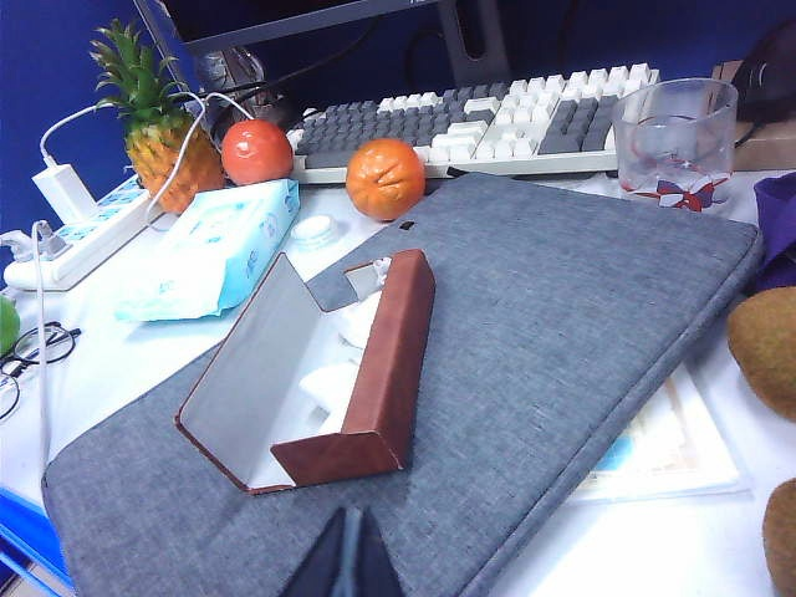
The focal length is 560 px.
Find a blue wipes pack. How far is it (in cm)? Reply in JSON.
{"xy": [208, 261], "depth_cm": 51.0}
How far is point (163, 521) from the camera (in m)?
0.314
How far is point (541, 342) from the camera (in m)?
0.318
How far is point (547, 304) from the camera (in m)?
0.340
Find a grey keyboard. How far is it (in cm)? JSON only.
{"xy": [540, 124], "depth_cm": 54.5}
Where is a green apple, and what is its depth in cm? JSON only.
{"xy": [9, 317], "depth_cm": 55.4}
